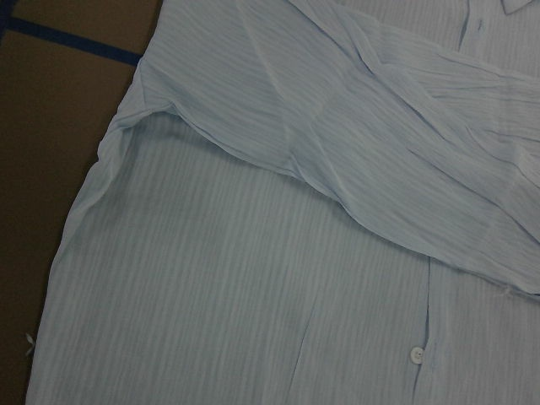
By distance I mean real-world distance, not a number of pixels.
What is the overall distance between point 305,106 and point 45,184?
0.194 meters

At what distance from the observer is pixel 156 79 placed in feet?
0.932

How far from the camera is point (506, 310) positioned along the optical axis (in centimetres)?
32.2

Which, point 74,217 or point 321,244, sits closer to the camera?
point 74,217

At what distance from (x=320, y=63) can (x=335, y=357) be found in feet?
0.748

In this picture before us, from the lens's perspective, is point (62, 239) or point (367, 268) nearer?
point (62, 239)

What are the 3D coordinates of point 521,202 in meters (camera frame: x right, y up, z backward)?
(0.219, 0.002, -0.342)

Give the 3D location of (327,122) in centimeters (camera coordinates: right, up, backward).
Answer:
(4.6, 6.5, -31.2)

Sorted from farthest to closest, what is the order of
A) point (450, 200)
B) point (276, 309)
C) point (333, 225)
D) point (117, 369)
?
point (450, 200), point (333, 225), point (276, 309), point (117, 369)

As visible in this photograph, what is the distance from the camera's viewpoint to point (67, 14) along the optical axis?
0.279 metres

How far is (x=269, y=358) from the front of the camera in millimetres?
272

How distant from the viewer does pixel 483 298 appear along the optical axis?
319 millimetres

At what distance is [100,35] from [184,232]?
15.5cm

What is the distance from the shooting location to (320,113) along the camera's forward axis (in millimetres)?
311

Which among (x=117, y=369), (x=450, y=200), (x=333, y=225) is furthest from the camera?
(x=450, y=200)

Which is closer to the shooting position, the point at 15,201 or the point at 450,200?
the point at 15,201

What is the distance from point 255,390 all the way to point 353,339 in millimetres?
79

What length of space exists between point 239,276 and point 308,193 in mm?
81

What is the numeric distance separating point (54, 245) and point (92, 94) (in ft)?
0.350

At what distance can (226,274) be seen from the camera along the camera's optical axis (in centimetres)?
27.5

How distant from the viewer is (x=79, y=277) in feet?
0.825

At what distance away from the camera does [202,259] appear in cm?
27.2

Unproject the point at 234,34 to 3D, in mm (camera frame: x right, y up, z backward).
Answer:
(-28, 133, -307)
